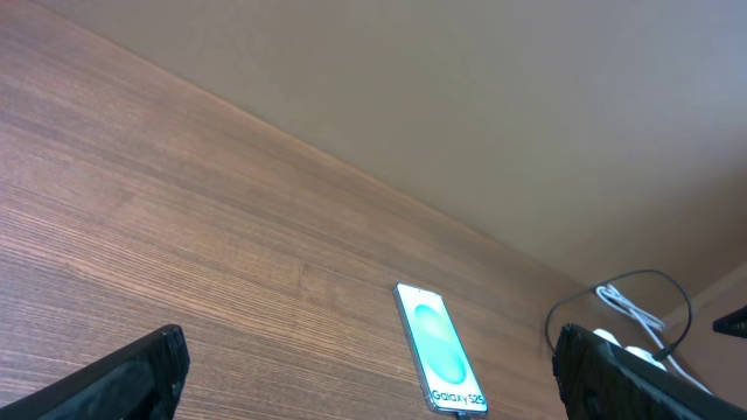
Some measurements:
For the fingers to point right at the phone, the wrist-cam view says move down.
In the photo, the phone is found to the right of the gripper.
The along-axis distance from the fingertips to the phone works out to 17 centimeters.
